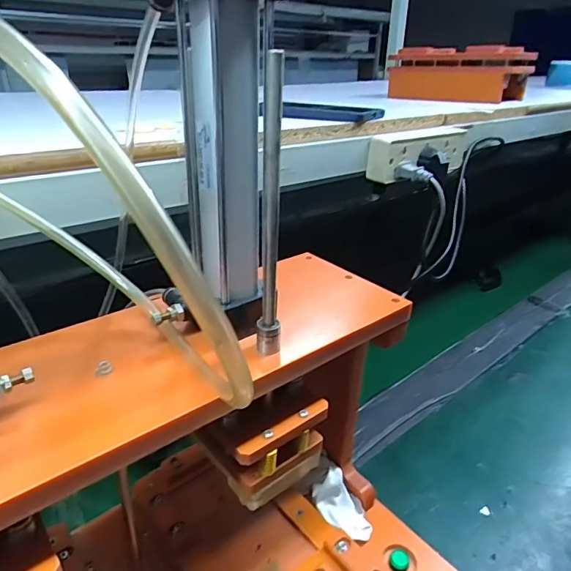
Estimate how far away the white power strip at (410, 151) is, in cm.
58.1
